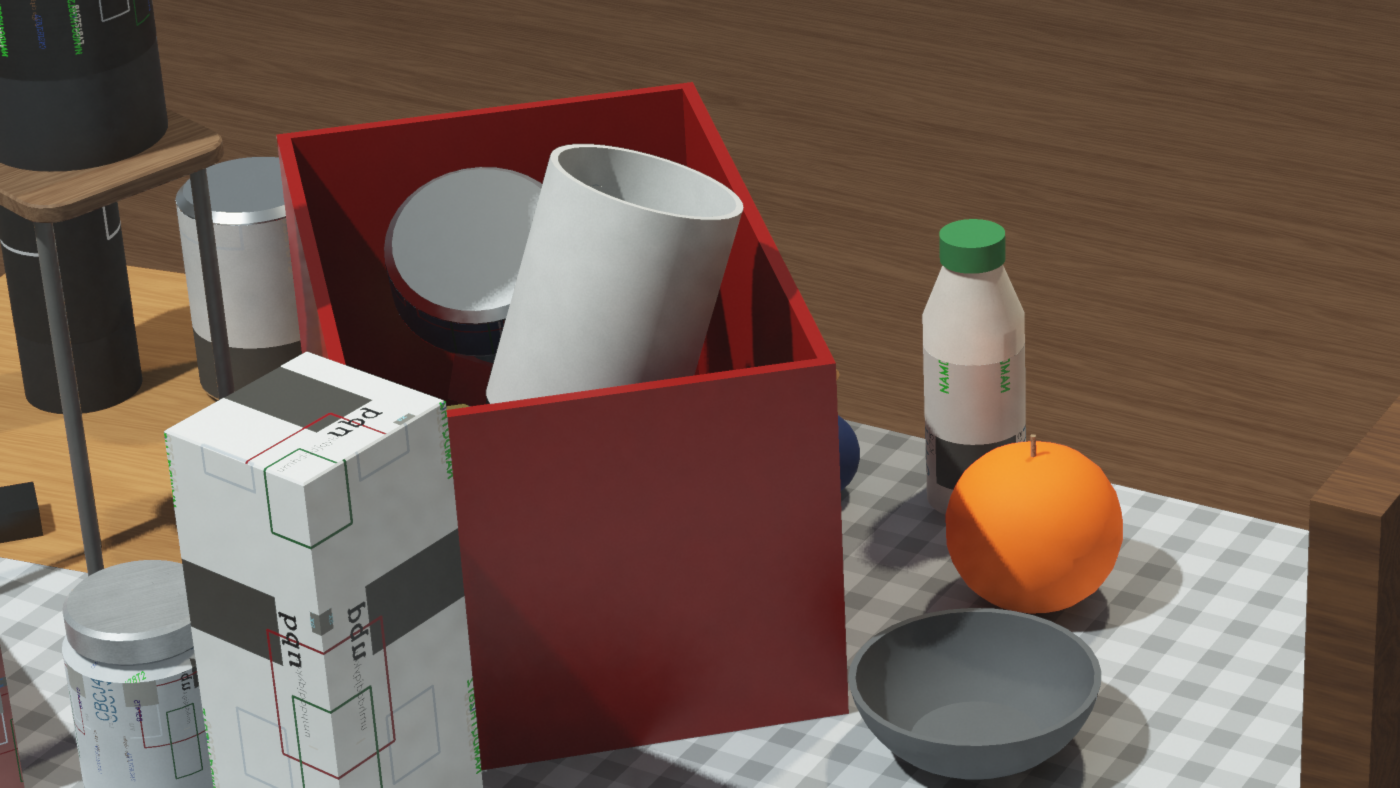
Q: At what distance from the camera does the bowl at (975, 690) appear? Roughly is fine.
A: The camera is 5 feet from the bowl at (975, 690).
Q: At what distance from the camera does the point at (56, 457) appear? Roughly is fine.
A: The camera is 6 feet from the point at (56, 457).
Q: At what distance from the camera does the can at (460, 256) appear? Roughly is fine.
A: The camera is 5 feet from the can at (460, 256).
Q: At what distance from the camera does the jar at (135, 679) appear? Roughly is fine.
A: The camera is 5 feet from the jar at (135, 679).
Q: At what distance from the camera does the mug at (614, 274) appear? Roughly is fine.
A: The camera is 5 feet from the mug at (614, 274).
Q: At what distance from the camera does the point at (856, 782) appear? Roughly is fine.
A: The camera is 5 feet from the point at (856, 782).
